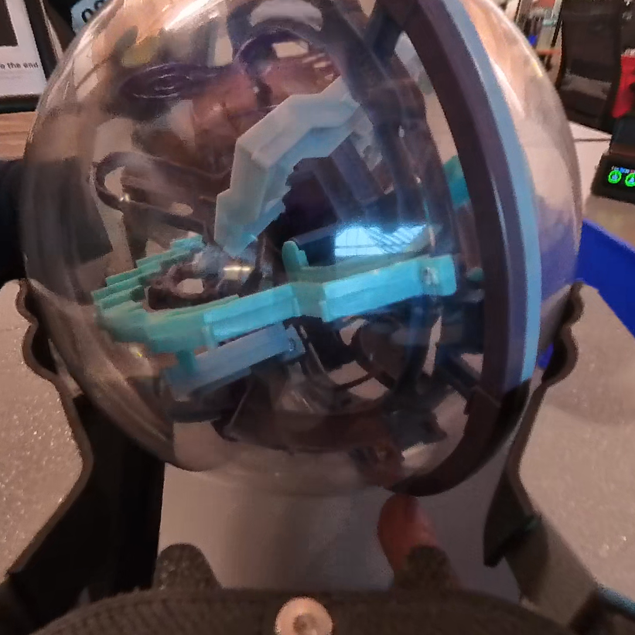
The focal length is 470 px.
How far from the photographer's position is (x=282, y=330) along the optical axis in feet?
0.316

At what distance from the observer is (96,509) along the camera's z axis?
0.071 metres

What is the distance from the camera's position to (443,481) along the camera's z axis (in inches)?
4.22

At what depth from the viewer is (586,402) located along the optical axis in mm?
86

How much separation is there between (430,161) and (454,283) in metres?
0.023

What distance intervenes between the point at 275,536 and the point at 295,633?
0.517 ft

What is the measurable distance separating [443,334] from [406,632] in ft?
0.178

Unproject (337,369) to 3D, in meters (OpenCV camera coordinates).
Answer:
(0.004, 0.011, 0.099)

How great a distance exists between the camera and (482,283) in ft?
0.289

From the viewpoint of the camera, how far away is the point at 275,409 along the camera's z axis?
0.337 feet

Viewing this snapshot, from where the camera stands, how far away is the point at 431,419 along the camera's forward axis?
100 mm

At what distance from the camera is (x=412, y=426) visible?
0.101 metres

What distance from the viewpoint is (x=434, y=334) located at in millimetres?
94

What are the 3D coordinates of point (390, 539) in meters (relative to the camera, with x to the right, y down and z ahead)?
(0.027, 0.082, 0.178)

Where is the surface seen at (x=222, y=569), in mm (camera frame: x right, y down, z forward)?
(-37, 98, 186)
